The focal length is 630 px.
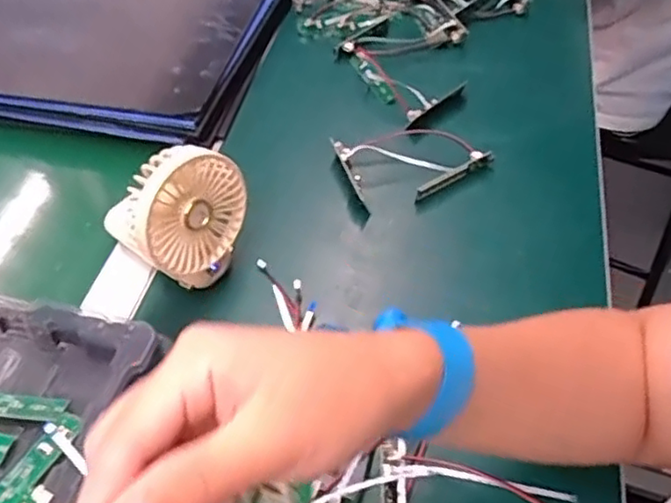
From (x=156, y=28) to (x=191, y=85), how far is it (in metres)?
0.103

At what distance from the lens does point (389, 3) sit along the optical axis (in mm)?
716

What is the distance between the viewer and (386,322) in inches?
10.94

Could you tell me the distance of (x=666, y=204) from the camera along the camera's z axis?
124.1 centimetres

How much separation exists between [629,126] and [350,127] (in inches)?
22.44

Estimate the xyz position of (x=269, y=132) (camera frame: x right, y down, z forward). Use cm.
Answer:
(-6.8, -12.1, 64.0)

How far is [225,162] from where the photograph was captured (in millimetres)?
435

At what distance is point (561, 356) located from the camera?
0.335 metres

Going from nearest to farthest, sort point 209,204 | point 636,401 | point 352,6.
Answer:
point 636,401 < point 209,204 < point 352,6

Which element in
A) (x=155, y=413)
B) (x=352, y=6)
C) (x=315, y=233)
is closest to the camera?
(x=155, y=413)

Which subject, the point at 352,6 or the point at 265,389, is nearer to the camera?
the point at 265,389

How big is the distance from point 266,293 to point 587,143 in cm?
30.5

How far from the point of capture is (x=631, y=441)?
1.111ft

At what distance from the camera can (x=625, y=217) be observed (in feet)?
3.994

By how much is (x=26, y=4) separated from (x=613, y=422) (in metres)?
0.683

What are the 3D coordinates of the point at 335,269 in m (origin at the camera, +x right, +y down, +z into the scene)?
(0.000, 0.014, 0.489)

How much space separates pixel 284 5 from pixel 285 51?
62mm

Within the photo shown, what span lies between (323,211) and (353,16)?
272 mm

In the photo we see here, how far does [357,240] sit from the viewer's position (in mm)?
513

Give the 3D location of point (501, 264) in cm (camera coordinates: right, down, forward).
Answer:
(12.8, 1.0, 48.8)

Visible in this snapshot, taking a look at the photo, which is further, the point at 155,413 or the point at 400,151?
the point at 400,151

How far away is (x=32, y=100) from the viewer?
1.871ft

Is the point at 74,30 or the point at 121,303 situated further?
the point at 74,30
